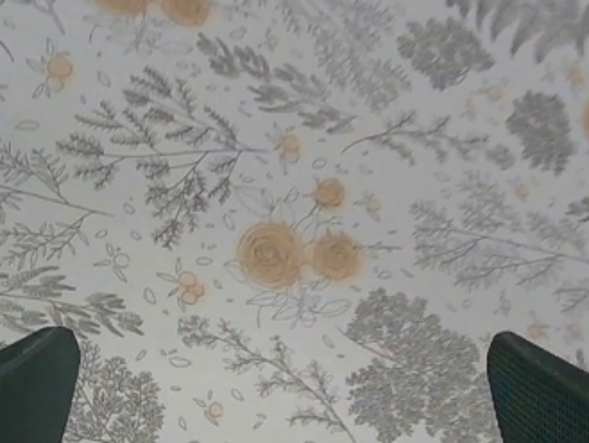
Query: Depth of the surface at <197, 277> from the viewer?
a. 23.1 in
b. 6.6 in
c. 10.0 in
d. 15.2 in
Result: d.
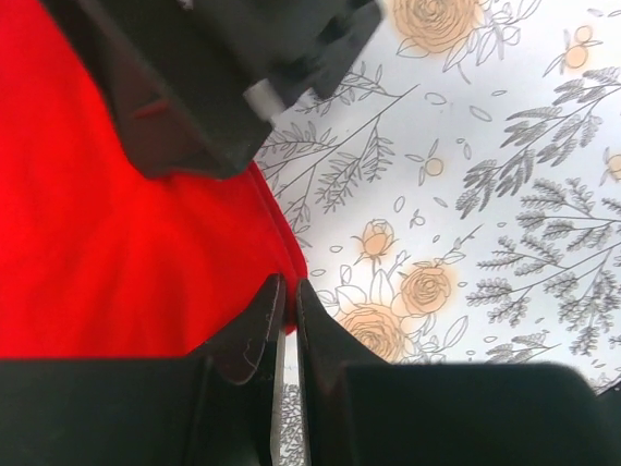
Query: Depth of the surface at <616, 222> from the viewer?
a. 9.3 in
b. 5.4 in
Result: a.
